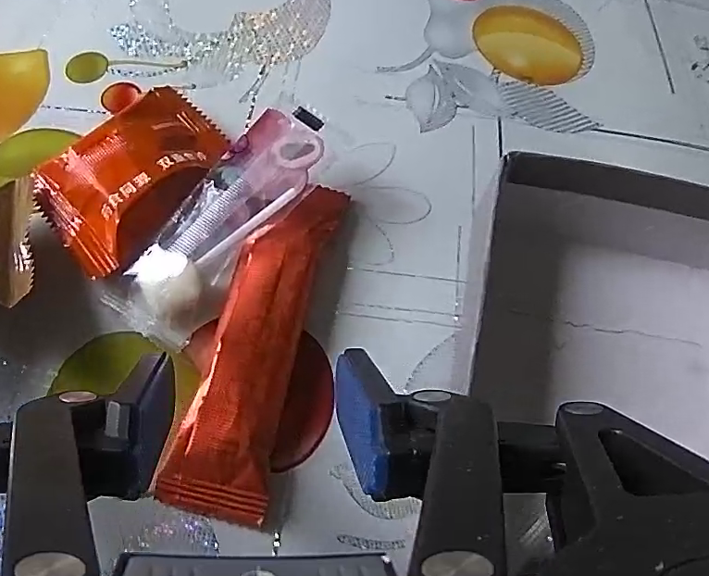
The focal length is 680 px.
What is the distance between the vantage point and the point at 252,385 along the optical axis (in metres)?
0.206

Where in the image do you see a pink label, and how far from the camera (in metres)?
(232, 214), 0.229 metres

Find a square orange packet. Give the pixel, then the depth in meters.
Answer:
(131, 186), 0.224 meters

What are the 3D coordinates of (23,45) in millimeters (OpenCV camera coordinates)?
(-152, -110, 279)

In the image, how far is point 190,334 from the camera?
222 millimetres

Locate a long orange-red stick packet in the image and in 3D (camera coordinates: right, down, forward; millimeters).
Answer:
[252, 334], at (-31, 15, 213)

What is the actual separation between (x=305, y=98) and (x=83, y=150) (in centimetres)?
9.4

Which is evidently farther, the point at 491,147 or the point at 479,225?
the point at 491,147

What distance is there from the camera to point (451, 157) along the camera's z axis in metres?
0.267

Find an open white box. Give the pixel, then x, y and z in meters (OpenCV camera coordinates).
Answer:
(686, 306), at (0.125, 0.010, 0.240)

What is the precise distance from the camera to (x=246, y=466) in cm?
19.6

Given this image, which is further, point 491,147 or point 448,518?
point 491,147

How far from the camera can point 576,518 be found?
2.85 inches

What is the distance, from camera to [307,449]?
0.690 feet

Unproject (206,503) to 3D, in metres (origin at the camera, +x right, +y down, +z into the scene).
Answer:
(-0.041, 0.064, 0.193)

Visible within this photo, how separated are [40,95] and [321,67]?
12.3cm

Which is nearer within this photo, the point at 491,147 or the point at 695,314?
the point at 695,314

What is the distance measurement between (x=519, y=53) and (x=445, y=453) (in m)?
0.258

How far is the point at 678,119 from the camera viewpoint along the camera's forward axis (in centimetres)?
29.0

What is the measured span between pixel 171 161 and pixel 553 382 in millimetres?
150

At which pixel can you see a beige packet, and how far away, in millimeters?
(6, 241), 205 millimeters

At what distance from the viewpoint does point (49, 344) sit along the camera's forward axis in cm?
21.6
